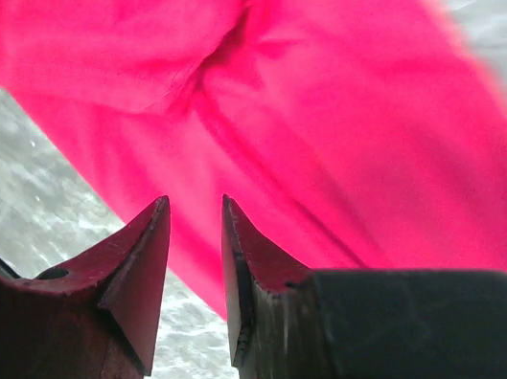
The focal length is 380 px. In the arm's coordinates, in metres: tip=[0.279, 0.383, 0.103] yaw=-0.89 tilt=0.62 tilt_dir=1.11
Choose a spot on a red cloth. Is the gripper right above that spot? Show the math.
Red cloth: pixel (271, 69)
Where the gripper would land: (240, 149)
Gap right in the image ≈ 0.017 m
Gap up in the image ≈ 0.047 m
Image right, in the arm's axes = (cos(yaw), sin(yaw)) = (cos(-0.89), sin(-0.89)) = (0.629, -0.777)
Image up, in the arm's axes = (-sin(yaw), cos(yaw)) = (0.777, 0.629)
Move = gap right × image right + gap up × image up = 0.017 × (0.629, -0.777) + 0.047 × (0.777, 0.629) = (0.047, 0.016) m
New position = tip + move = (0.279, 0.383) + (0.047, 0.016) = (0.326, 0.399) m
Distance to move = √(0.047² + 0.016²) = 0.050 m
Lined up (within 0.02 m)? 0.050 ≥ 0.02, so no
